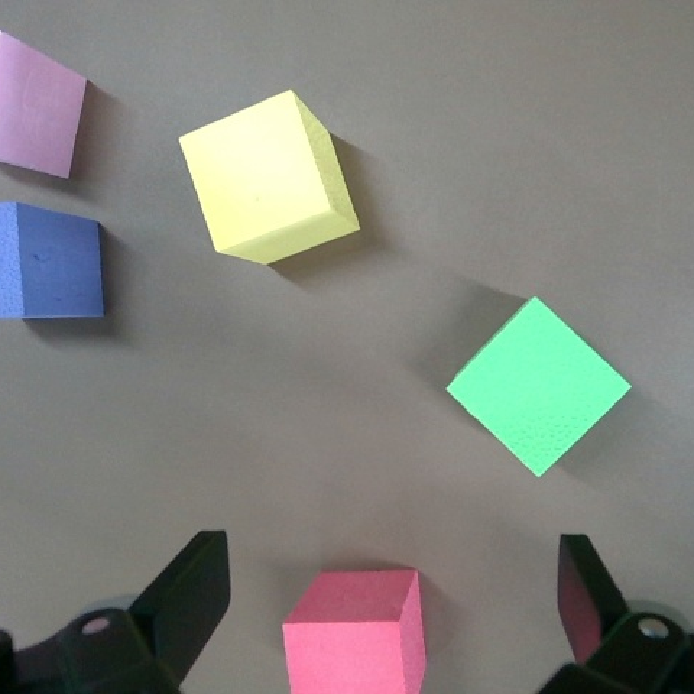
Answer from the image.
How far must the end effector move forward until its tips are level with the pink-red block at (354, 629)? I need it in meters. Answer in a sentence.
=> Along the gripper's pointing direction, the pink-red block at (354, 629) lies ahead of the fingertips by 0.110 m.
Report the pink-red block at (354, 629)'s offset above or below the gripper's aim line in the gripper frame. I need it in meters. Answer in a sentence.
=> In the end effector's frame, the vertical correction needed to align with the pink-red block at (354, 629) is 0.087 m down.
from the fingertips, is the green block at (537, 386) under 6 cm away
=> no
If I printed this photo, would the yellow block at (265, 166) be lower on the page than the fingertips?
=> No.
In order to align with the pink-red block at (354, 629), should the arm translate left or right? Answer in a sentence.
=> In the photo, the pink-red block at (354, 629) is found to the left of the gripper.
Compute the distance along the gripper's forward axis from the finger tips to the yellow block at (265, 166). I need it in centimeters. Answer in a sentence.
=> Only counting the approach direction, the yellow block at (265, 166) is forward of the fingertip plane by 11.9 cm.
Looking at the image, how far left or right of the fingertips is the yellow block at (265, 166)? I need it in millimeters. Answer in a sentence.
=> Measured sideways from the fingers, the position of the yellow block at (265, 166) is 69 mm to the left.
